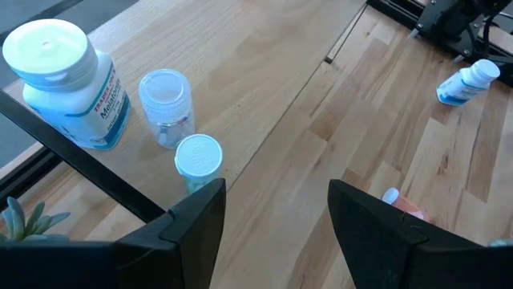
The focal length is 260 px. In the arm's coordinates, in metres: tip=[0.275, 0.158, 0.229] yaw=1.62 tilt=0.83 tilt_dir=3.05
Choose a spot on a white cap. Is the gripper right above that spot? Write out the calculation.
White cap: at (198, 157)
Where the gripper would land: (236, 249)
Error right in the picture: about -0.040 m
Error up in the picture: about 0.028 m
Picture right, in the arm's axes = (cos(yaw), sin(yaw)) = (cos(1.62), sin(1.62)) = (-0.049, 0.999)
Picture up, in the arm's axes = (-sin(yaw), cos(yaw)) = (-0.999, -0.049)
Move = error right * picture right + error up * picture up = -0.040 * (-0.049, 0.999) + 0.028 * (-0.999, -0.049) = (-0.026, -0.041) m
Goal = tip + move = (0.275, 0.158) + (-0.026, -0.041) = (0.249, 0.117) m
Length of the move = sqrt((-0.026)^2 + (-0.041)^2) = 0.049 m
Lined up (within 0.02 m)? 0.049 >= 0.02, so no
